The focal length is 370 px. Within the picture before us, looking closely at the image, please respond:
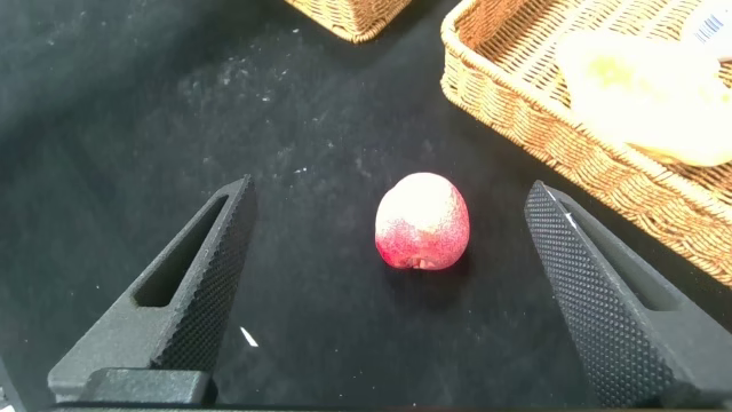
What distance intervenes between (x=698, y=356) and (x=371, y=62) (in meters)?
0.359

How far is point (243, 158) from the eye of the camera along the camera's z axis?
1.197 feet

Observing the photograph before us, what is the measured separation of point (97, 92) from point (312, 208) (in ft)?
1.049

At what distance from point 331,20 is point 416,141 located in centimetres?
16.5

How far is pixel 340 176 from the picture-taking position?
338 mm

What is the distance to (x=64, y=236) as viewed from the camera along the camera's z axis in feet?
1.223

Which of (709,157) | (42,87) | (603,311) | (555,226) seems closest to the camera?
(603,311)

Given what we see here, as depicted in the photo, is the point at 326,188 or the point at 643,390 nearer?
the point at 643,390

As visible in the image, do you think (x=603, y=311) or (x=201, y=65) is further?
(x=201, y=65)

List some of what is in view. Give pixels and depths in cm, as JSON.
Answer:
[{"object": "peach", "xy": [423, 222], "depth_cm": 24.5}]

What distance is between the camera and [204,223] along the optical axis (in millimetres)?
101

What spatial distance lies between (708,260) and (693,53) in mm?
140

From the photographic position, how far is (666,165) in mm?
278

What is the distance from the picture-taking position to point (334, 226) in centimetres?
32.3

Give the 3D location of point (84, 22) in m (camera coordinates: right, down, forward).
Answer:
(-0.369, -0.248, 0.485)

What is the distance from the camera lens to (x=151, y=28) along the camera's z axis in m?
0.459

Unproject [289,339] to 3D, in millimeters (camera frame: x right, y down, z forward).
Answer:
(-59, 104, 299)

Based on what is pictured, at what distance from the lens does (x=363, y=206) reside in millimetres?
324
